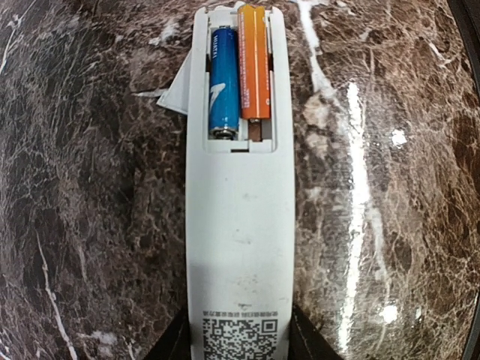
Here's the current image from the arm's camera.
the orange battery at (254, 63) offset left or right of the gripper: right: 4 millimetres
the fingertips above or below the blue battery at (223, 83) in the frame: below
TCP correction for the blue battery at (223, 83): left: 6 millimetres, up: 83 millimetres
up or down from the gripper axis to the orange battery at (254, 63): up
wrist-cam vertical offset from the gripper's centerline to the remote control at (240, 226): up: 42 millimetres
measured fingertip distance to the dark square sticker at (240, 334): 15 millimetres
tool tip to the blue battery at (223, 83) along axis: 27 millimetres
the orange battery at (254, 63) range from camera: 82 millimetres
